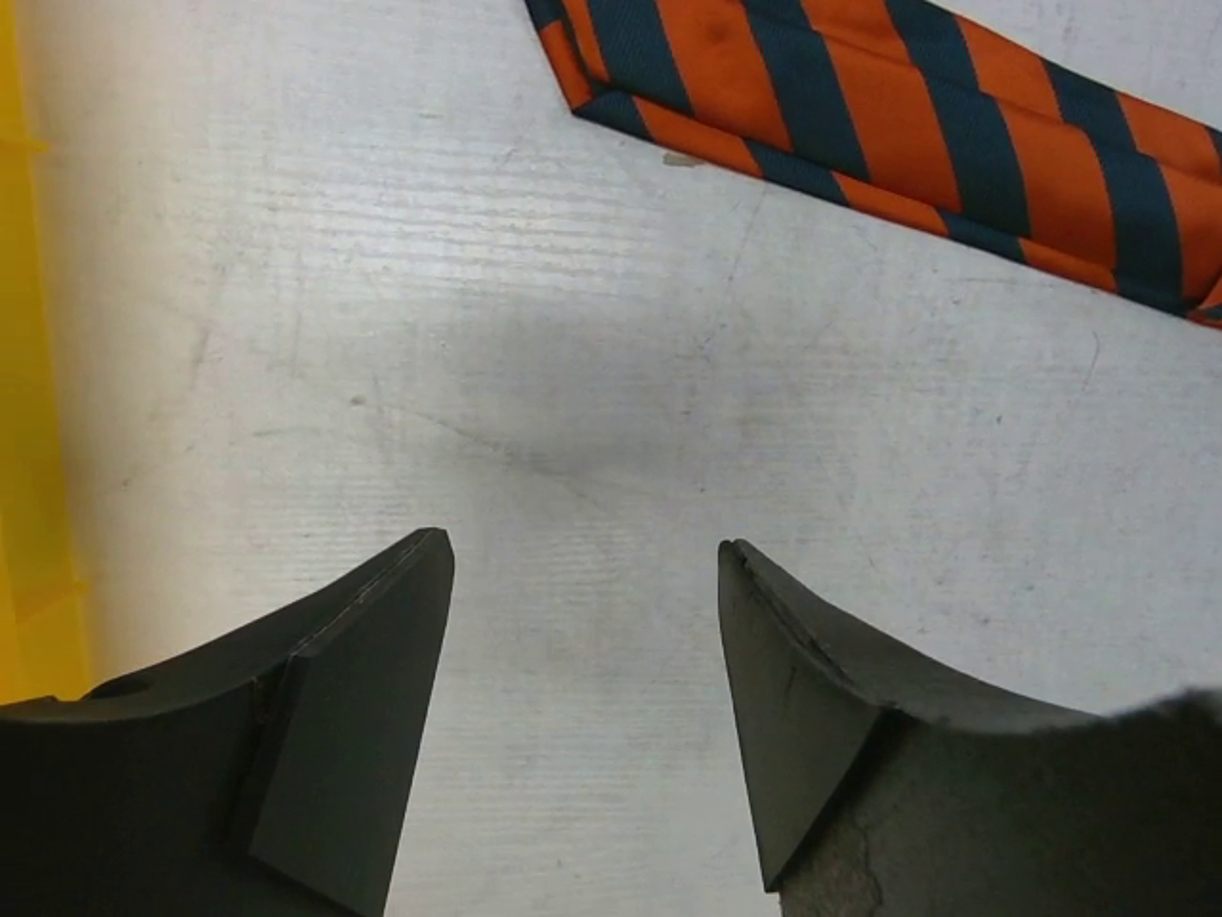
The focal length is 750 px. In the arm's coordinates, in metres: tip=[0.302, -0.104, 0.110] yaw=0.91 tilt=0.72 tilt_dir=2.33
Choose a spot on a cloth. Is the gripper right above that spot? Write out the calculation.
Cloth: at (892, 109)
Where the gripper would land: (557, 468)
Offset right in the image: about 0.101 m
Offset up in the image: about 0.110 m
Image right, in the arm's axes = (cos(yaw), sin(yaw)) = (cos(0.91), sin(0.91)) = (0.614, 0.790)
Image up, in the arm's axes = (-sin(yaw), cos(yaw)) = (-0.790, 0.614)
Move = offset right * image right + offset up * image up = 0.101 * (0.614, 0.790) + 0.110 * (-0.790, 0.614) = (-0.025, 0.147) m
Goal = tip + move = (0.302, -0.104) + (-0.025, 0.147) = (0.277, 0.043) m
Length of the move = sqrt((-0.025)^2 + 0.147^2) = 0.149 m
Lined up (within 0.02 m)? 0.149 >= 0.02, so no
